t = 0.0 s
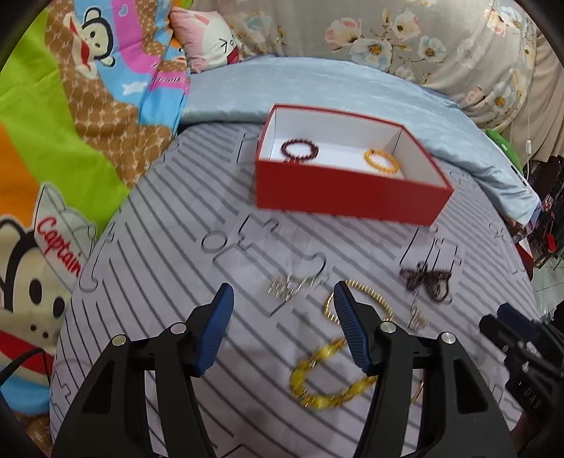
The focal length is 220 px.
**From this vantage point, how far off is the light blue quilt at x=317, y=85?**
0.53 meters

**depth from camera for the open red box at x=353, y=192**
0.21 meters

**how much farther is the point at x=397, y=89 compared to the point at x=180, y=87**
0.31 meters

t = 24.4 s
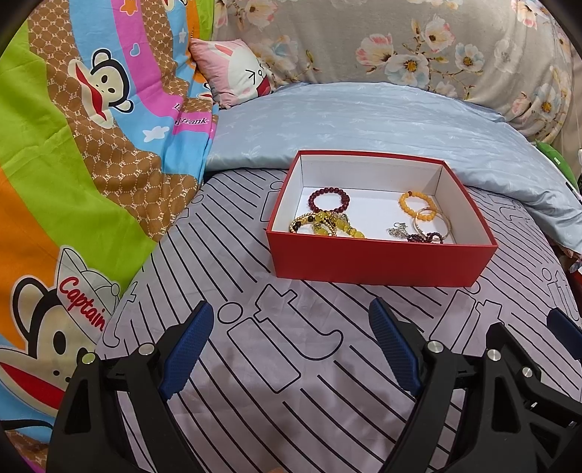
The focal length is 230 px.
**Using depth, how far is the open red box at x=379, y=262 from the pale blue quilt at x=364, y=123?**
0.44 meters

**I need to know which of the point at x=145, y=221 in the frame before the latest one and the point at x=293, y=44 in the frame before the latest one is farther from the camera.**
the point at x=293, y=44 in the frame before the latest one

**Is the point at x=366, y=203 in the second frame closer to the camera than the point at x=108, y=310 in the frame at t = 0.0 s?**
nope

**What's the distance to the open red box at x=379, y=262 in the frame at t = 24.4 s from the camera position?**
0.20 meters

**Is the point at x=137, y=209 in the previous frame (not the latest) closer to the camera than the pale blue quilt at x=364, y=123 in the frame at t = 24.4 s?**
yep

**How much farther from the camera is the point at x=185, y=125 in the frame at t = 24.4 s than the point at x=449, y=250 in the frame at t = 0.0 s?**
0.26 meters

